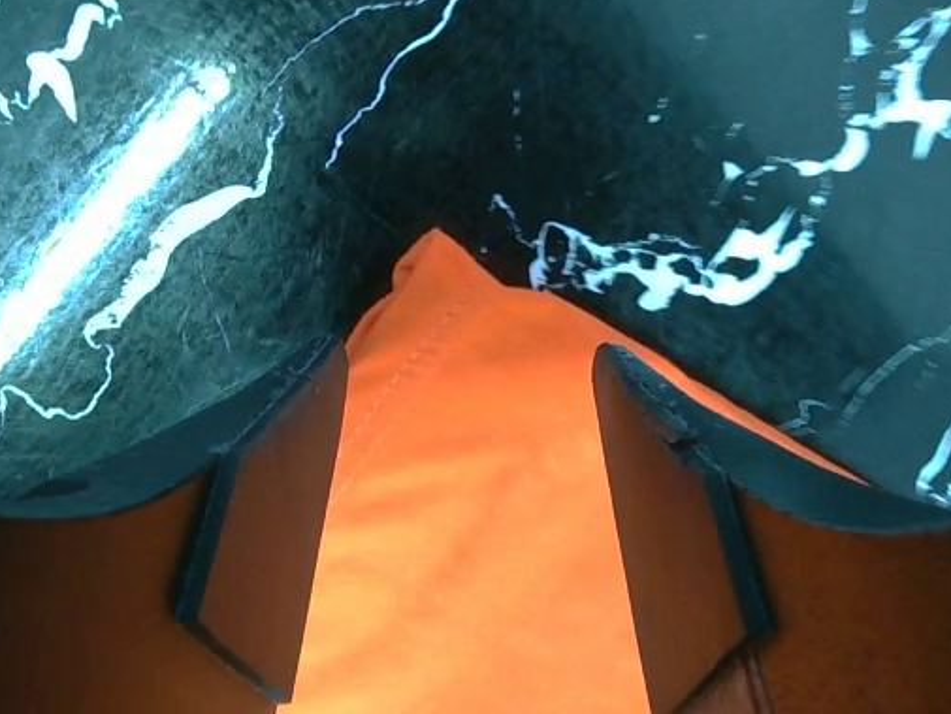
> What's the fingertip-to-target distance if the target is the orange cloth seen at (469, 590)?
0.071 m
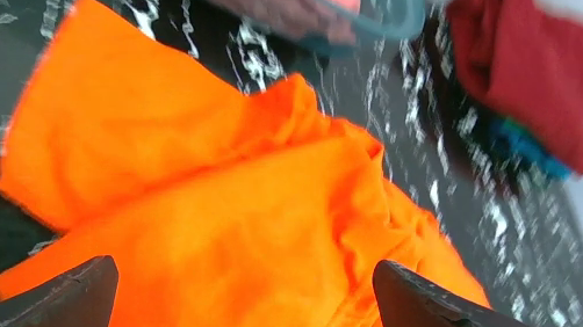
> What's the fingertip-to-target distance if the target is the orange cloth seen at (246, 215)?
0.131 m
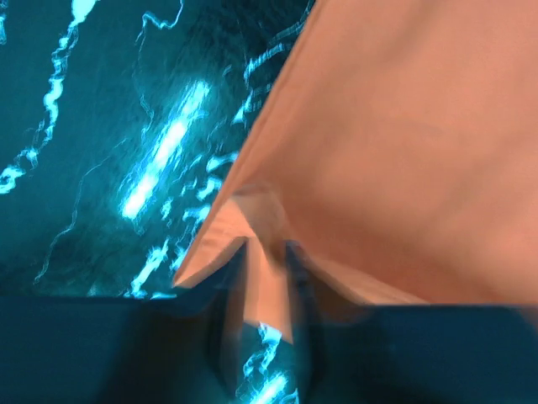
> What's the fingertip-to-target distance if the target is the orange cloth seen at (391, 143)?
0.105 m
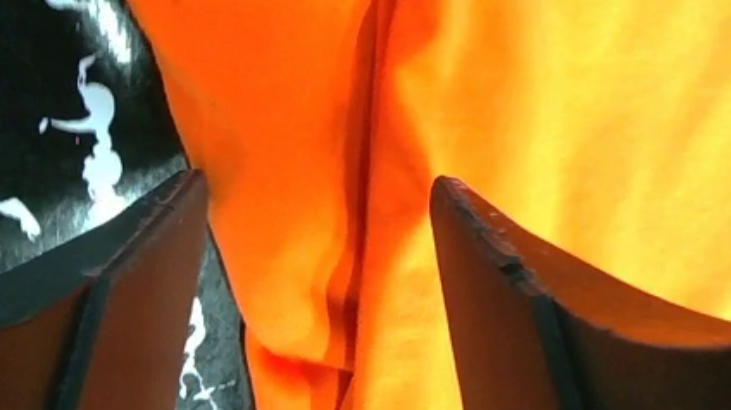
> What's the fingertip-to-target distance if the target is the orange cloth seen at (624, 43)?
0.089 m
